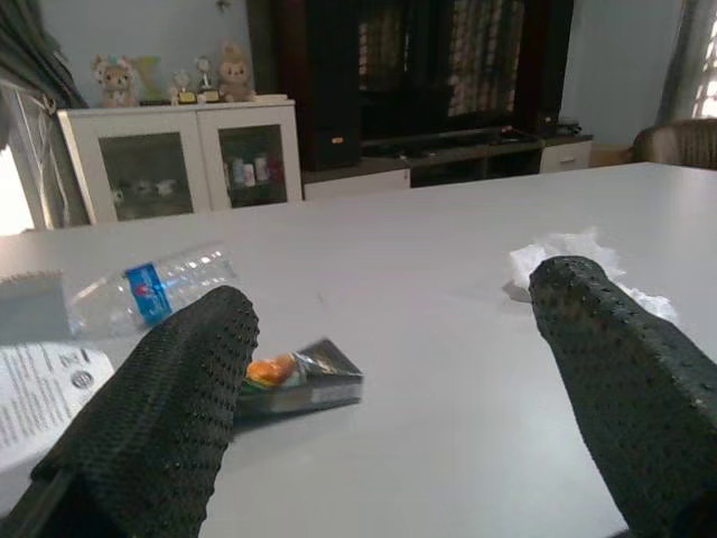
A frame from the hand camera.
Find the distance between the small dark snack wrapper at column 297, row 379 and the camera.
0.255 m
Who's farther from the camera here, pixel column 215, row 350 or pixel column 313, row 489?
pixel column 313, row 489
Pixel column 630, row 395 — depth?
0.066 m
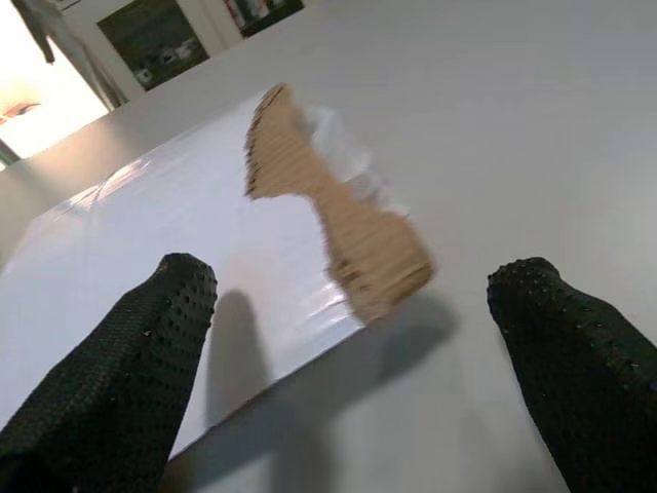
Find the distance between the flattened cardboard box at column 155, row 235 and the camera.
0.139 m
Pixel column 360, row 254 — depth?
0.106 m
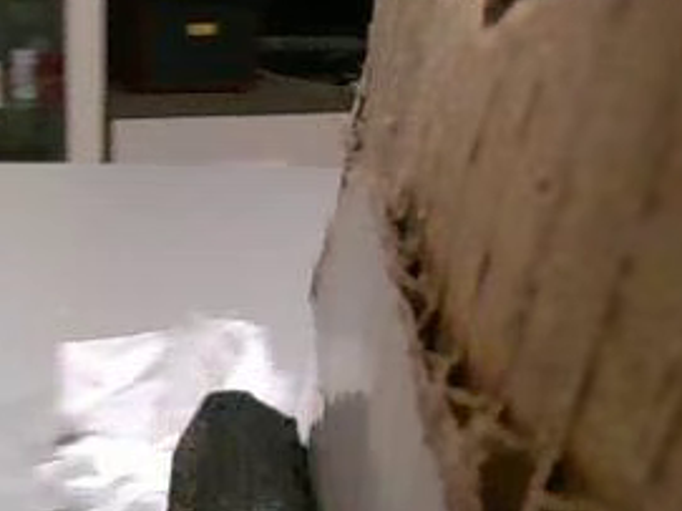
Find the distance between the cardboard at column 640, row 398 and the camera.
0.055 m
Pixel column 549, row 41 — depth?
0.061 m
